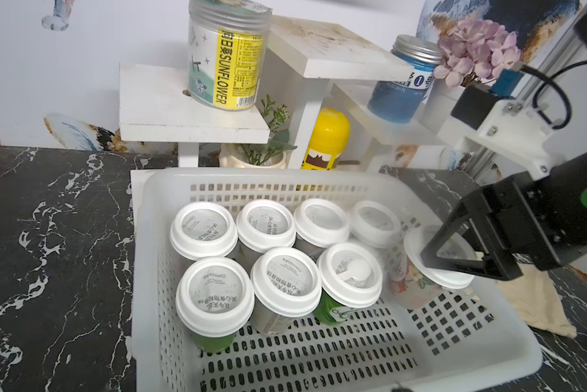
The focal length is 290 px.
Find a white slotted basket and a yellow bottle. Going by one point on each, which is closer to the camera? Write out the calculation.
White slotted basket: pixel (305, 382), depth ≈ 30.1 cm
Yellow bottle: pixel (331, 130), depth ≈ 42.8 cm
Compare the depths: 30.1 < 42.8
Closer: white slotted basket
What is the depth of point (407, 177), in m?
0.644
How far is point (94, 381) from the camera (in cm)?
27.1
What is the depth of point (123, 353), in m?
0.292
